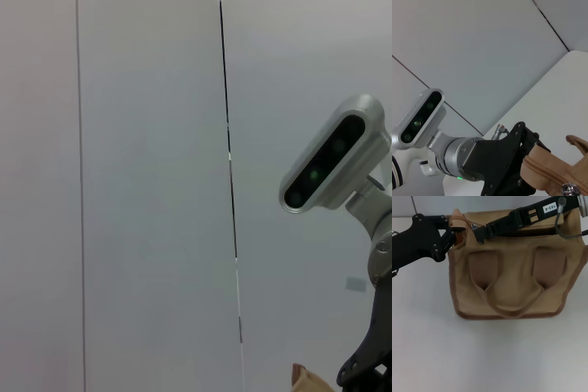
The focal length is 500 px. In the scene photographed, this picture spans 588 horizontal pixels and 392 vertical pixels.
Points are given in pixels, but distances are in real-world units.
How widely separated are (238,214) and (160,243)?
0.266 metres

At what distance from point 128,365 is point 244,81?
54.7 cm

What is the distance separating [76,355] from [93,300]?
0.059m

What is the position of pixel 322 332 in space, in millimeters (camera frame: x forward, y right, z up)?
(832, 209, -228)

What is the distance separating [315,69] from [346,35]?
7.1 cm

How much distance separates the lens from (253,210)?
887mm

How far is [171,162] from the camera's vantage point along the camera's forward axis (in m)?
0.715

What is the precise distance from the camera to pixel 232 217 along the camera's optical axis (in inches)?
35.17

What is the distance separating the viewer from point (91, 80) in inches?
22.56

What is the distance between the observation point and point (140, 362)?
594 millimetres

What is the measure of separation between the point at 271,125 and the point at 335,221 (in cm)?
20.1

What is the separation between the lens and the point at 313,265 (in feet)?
2.765

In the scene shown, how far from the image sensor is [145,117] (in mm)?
665

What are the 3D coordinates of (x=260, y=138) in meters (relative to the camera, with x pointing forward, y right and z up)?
(0.888, 0.114, 0.103)

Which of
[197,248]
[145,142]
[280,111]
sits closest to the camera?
[145,142]

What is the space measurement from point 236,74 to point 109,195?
0.439m

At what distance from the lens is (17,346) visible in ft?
1.425

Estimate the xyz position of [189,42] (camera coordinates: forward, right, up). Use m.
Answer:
(0.806, -0.011, 0.247)

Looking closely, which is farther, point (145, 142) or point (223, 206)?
point (223, 206)

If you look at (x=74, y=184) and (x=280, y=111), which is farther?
(x=280, y=111)

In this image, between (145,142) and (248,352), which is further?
(248,352)

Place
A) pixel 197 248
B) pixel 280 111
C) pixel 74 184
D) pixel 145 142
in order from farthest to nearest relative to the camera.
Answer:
1. pixel 280 111
2. pixel 197 248
3. pixel 145 142
4. pixel 74 184

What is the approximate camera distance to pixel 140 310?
0.605 metres
